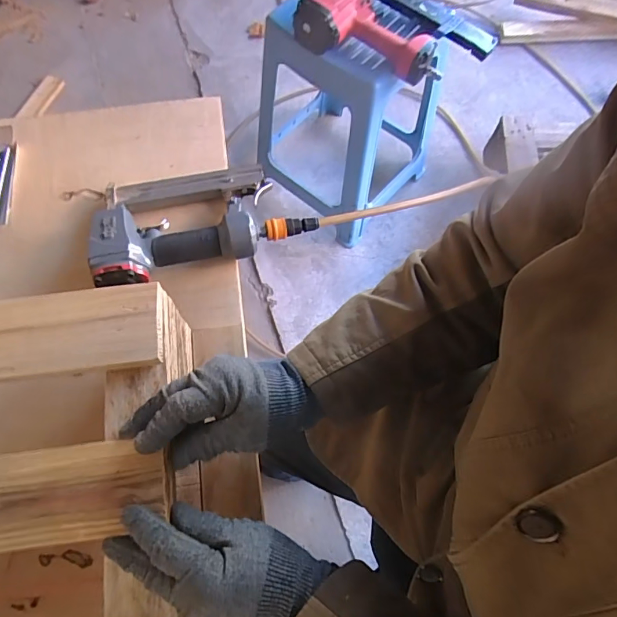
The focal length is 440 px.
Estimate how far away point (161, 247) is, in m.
0.517
